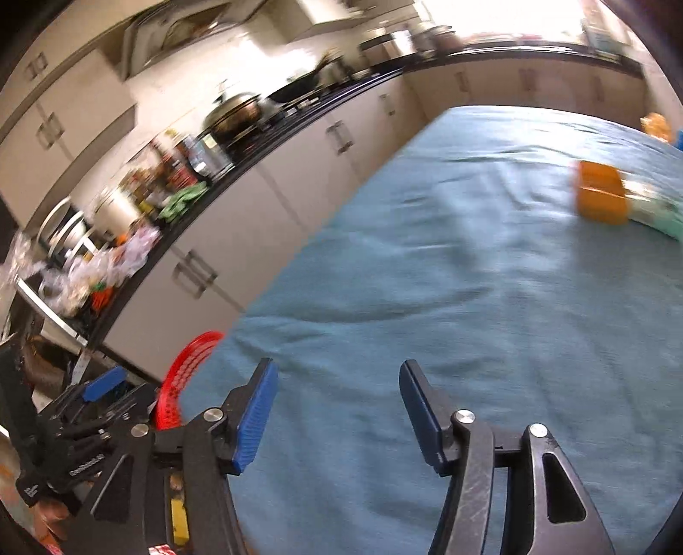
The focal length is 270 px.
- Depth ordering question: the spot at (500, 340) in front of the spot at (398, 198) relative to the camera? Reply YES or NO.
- YES.
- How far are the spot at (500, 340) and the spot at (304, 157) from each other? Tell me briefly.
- ~96.2 centimeters
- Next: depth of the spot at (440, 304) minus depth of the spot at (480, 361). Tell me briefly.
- Something like 3.9 centimeters.
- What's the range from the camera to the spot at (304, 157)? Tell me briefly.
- Estimated at 92.6 centimeters.
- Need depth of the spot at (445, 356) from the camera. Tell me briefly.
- Maybe 14.6 centimeters.
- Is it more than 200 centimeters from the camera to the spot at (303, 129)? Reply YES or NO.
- NO.
